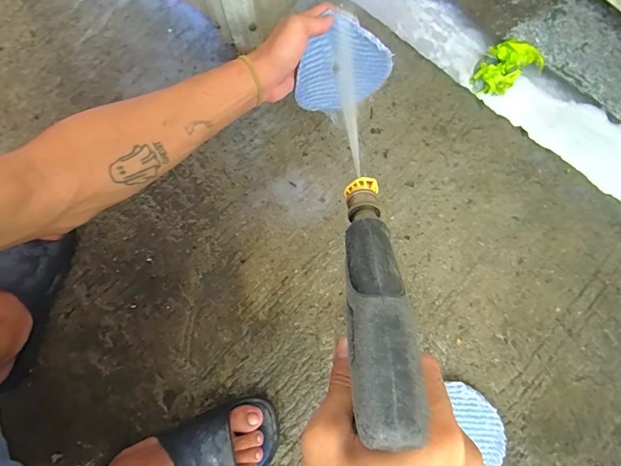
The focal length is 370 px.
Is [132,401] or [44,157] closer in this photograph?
[44,157]

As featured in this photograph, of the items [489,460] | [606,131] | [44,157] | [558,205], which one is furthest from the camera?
[606,131]

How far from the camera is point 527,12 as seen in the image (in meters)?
0.686

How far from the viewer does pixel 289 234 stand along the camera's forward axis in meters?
0.572

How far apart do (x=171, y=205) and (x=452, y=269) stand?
440mm

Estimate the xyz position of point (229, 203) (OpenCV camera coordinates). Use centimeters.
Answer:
(-12.5, -4.5, 57.4)

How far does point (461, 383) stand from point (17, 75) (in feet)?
2.738

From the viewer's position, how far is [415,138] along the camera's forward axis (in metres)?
0.591

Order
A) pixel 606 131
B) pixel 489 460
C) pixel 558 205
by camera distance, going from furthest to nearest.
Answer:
pixel 606 131
pixel 558 205
pixel 489 460

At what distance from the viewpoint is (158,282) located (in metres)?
0.559

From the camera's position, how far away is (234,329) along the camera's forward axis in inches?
21.92

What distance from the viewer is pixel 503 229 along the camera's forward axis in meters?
0.568

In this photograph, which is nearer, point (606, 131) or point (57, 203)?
point (57, 203)

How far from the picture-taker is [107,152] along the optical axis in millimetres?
328

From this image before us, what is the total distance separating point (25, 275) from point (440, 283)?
0.586 metres

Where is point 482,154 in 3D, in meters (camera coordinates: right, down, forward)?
(0.271, -0.124, 0.586)

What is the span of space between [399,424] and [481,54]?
75.2 cm

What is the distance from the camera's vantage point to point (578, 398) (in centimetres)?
53.4

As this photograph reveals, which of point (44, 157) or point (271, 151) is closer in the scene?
point (44, 157)

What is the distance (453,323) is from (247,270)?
1.046 ft

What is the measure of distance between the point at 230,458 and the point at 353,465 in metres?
0.380

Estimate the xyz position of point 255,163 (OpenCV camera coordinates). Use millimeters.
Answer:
(-87, -110, 583)

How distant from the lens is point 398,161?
58.6 centimetres
